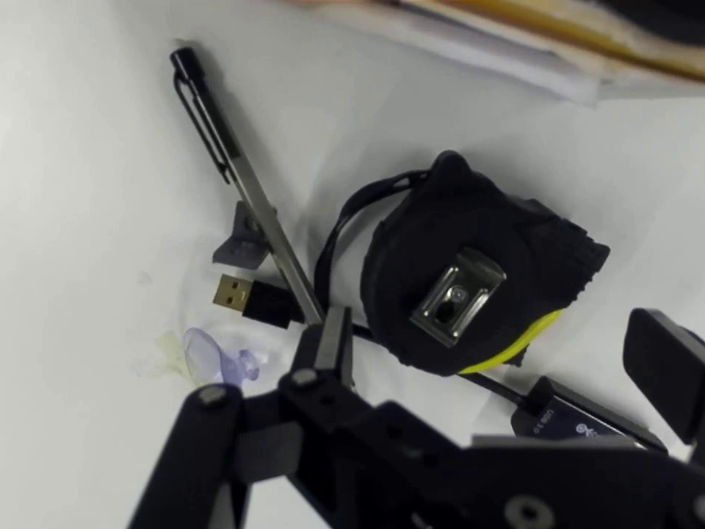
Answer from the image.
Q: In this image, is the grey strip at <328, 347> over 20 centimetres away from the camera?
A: No
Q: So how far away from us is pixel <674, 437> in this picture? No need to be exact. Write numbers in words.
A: Twenty-two centimetres
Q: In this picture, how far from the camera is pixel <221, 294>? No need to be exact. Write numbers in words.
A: Twenty centimetres
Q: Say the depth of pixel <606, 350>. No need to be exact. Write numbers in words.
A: Twenty-one centimetres
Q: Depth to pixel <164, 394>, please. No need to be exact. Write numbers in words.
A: Twenty-two centimetres
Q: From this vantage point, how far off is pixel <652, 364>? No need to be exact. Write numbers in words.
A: Fourteen centimetres
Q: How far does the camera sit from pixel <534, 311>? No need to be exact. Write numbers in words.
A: Seventeen centimetres
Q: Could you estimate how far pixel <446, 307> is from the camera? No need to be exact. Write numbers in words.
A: Seventeen centimetres
